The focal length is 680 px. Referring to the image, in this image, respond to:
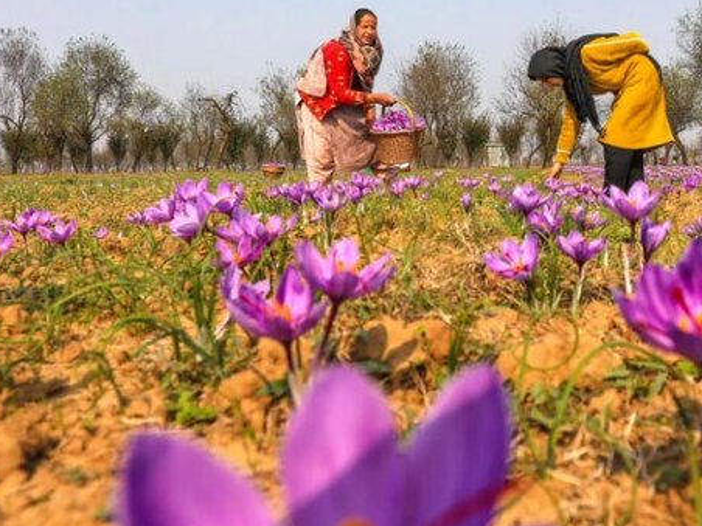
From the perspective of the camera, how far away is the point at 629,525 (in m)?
1.27

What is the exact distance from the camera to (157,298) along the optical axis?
9.70 ft

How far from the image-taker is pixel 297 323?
4.88 feet

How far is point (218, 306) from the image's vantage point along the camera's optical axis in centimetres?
271

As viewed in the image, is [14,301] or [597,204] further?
[597,204]

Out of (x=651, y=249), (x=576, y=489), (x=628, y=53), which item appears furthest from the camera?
(x=628, y=53)

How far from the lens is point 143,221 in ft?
13.0

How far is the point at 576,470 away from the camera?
1.49 meters

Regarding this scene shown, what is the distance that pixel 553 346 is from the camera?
1983 mm

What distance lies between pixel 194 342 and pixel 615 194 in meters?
1.76

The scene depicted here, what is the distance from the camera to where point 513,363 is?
1.96 meters

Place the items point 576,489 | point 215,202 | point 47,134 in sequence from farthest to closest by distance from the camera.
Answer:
point 47,134
point 215,202
point 576,489

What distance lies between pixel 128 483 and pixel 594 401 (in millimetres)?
1529

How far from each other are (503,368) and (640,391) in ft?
1.30

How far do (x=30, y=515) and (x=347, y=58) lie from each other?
20.4 ft

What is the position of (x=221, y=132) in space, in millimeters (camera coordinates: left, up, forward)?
(11710, 11980, 65941)

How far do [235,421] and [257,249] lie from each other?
73 centimetres

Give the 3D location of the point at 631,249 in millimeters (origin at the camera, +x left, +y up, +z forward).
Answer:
(-1907, 99, 4403)

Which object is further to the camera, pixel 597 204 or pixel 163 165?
pixel 163 165

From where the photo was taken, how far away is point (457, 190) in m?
8.99

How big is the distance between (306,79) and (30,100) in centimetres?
5961

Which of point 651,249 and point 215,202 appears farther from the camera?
point 215,202

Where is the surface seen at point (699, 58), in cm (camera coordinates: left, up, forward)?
(-2152, 1269, 4016)
